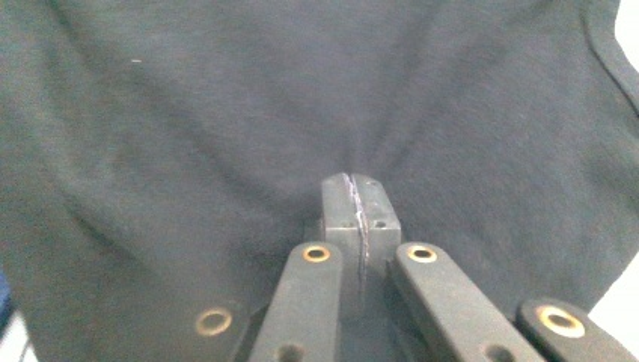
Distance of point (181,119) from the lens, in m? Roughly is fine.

Estimated at 0.14 m.

